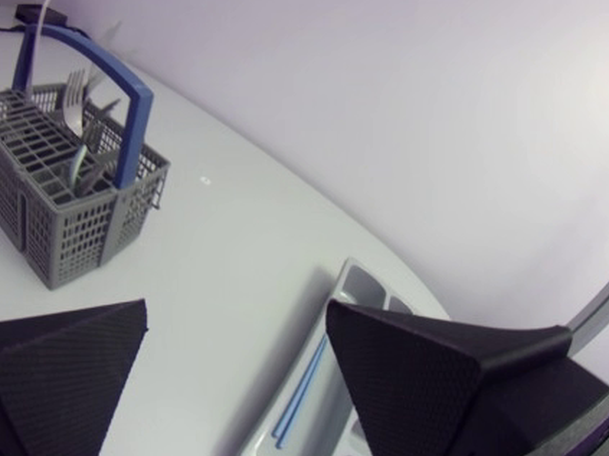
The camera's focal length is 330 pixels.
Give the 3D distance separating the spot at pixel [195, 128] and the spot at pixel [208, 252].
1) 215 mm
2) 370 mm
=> 2
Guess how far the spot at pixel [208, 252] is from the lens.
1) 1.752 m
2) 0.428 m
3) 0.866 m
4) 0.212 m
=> 2
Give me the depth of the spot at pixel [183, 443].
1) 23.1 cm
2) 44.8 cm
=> 1
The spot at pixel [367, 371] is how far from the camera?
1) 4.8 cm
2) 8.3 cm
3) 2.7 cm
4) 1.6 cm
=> 2
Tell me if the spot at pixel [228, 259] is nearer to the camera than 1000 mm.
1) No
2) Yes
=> 2
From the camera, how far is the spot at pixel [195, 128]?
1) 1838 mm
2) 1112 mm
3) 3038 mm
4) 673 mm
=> 4
